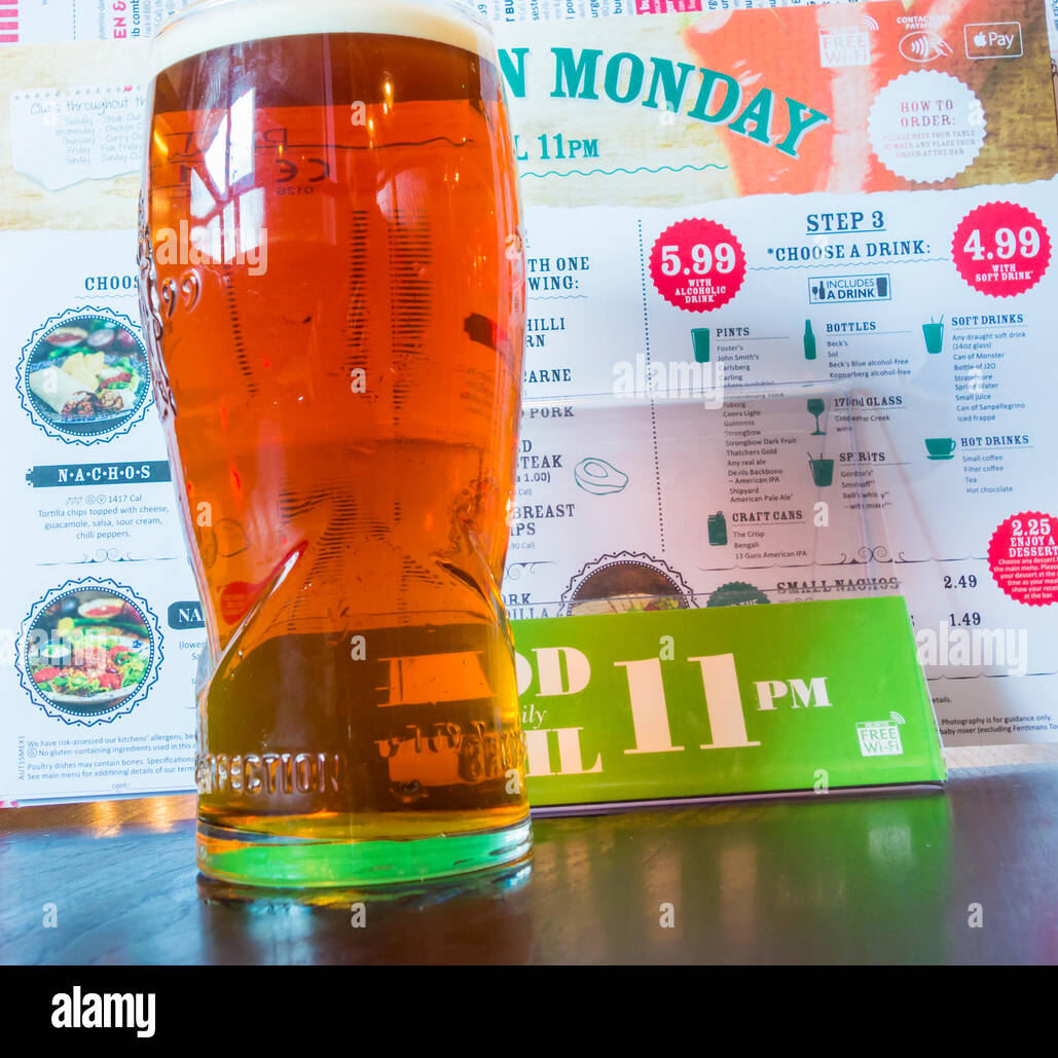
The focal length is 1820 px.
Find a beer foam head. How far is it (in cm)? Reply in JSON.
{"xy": [319, 19], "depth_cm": 35.3}
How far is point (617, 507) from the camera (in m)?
0.482
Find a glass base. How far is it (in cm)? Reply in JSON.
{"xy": [353, 856], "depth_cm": 33.4}
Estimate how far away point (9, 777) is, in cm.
46.4
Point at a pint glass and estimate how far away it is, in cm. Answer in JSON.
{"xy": [339, 423], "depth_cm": 34.7}
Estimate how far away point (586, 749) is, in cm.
41.3
